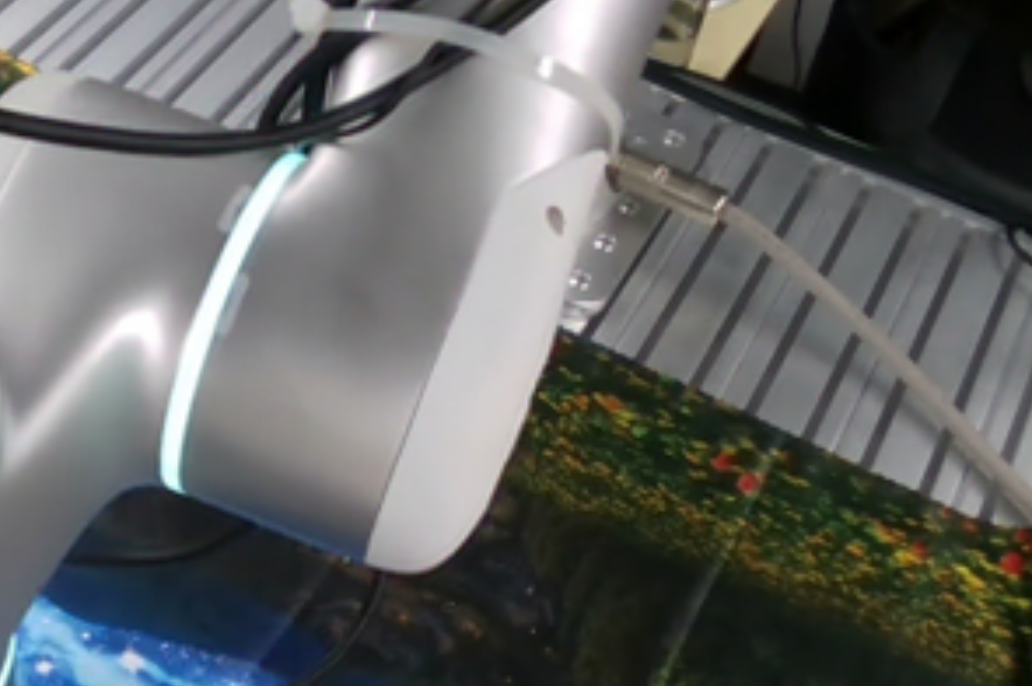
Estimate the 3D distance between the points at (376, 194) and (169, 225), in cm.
5.4
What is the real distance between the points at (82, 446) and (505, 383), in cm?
10.6
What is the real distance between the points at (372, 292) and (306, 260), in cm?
1.9
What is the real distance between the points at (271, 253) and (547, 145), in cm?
7.8
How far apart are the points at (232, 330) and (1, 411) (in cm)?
8.1
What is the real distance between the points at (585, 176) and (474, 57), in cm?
4.4
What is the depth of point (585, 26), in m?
0.415
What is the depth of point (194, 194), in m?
0.406
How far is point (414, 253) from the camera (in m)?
0.402
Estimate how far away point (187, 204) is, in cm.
40.3
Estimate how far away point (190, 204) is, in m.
0.403
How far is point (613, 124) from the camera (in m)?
0.430
